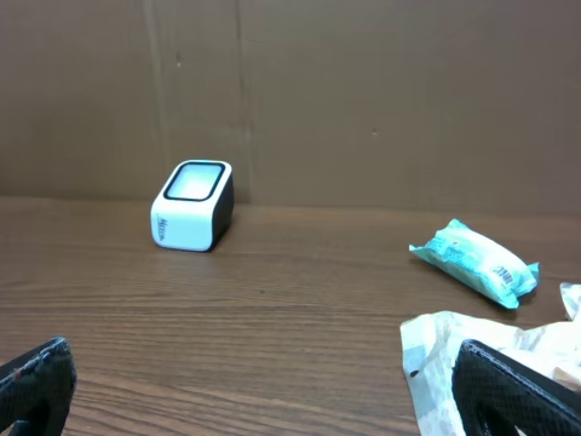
depth of the point at <362, 311>
A rough figure will do. 40 centimetres
depth of the point at <381, 202>
A rough figure will do. 63 centimetres
depth of the point at <13, 418>
A rough figure will do. 7 centimetres
depth of the point at <78, 273>
A rough figure will do. 47 centimetres
depth of the point at <401, 346>
A rough figure will do. 36 centimetres
depth of the point at <170, 130>
A rough figure will do. 64 centimetres
Quick one: depth of the point at <485, 320>? A rough figure will do. 35 centimetres
Please compute the straight-line distance between the point at <485, 320> and the point at <401, 346>. A rough figure will do. 8 centimetres
